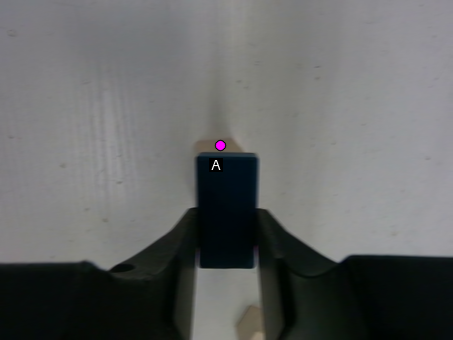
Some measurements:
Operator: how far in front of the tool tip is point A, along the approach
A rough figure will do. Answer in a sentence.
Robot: To be level with point A, the gripper must still advance 0.06 m.
